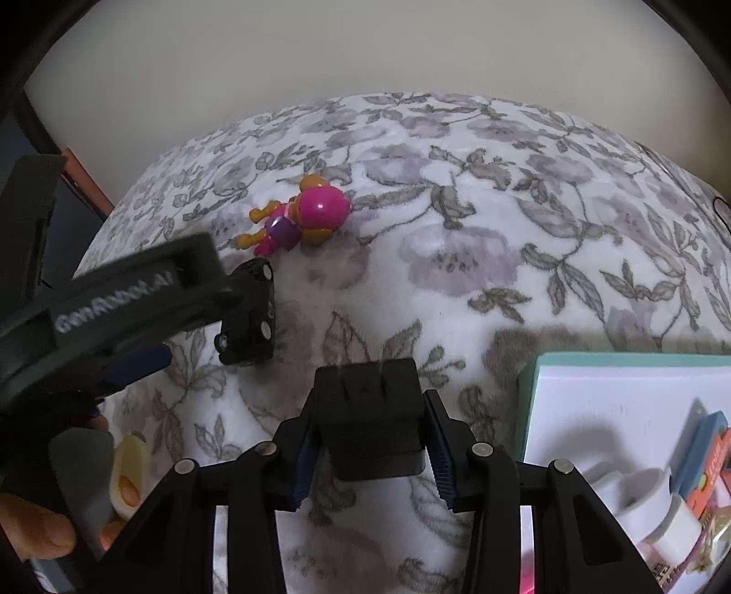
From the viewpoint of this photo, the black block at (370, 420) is 94 millimeters away.
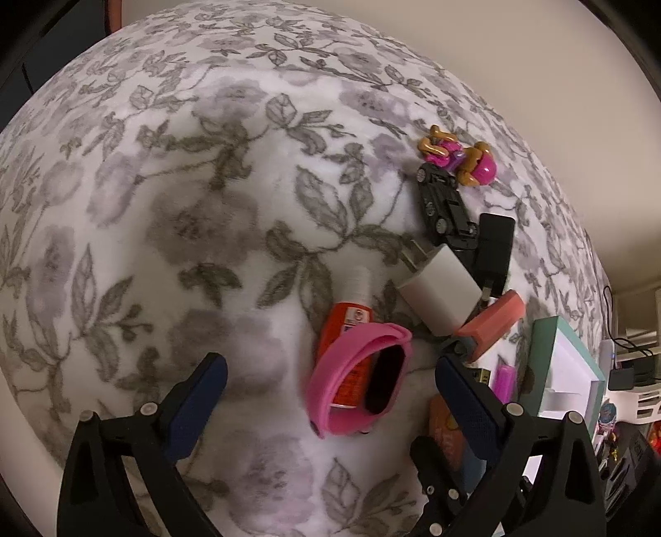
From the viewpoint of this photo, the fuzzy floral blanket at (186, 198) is 134 millimeters away.
